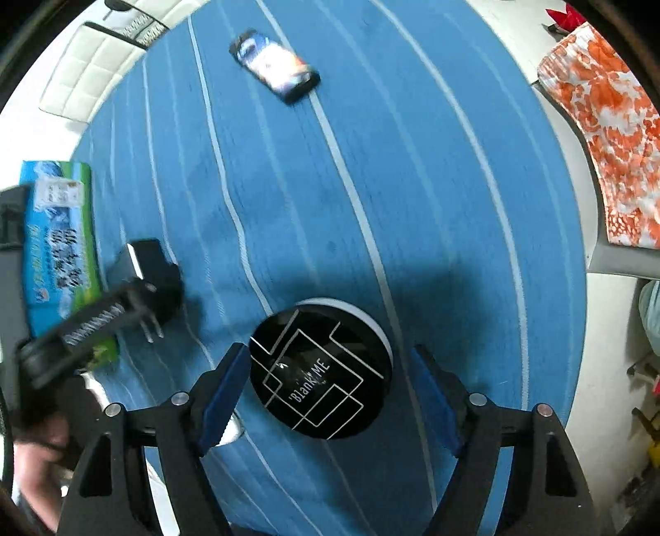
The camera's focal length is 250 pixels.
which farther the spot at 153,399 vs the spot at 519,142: The spot at 153,399
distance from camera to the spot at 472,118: 11.1 centimetres
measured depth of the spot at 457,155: 11.8 centimetres
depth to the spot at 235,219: 16.1 centimetres
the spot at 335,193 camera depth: 14.1 centimetres
